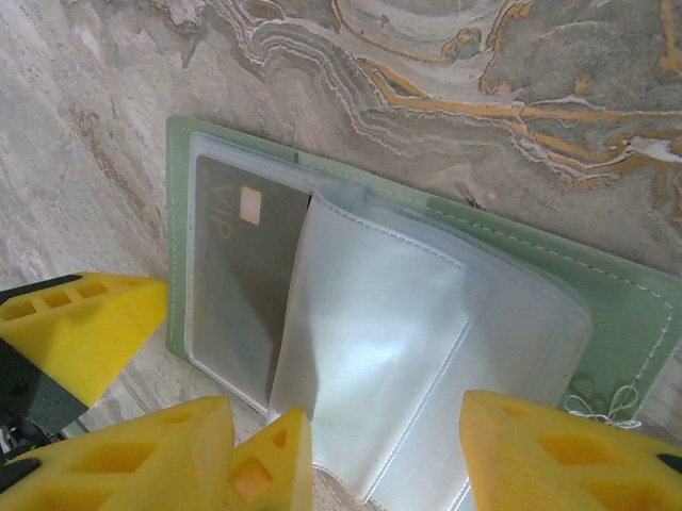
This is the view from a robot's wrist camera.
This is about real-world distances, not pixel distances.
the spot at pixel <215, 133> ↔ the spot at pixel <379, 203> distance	3 inches
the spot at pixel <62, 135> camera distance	9 inches
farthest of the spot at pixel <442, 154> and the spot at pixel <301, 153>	the spot at pixel <301, 153>
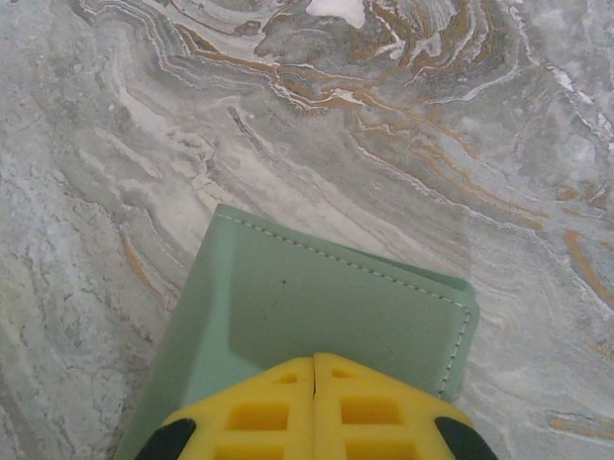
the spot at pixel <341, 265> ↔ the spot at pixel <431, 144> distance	2 inches
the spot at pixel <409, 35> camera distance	5 inches
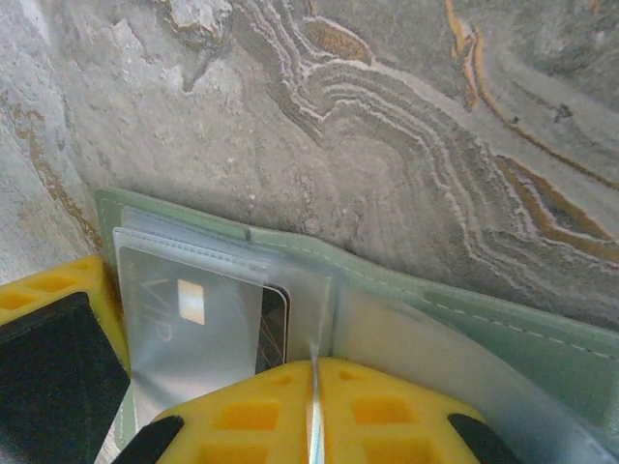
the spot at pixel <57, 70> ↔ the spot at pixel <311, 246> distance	4 inches
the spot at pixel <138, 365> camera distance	5 inches
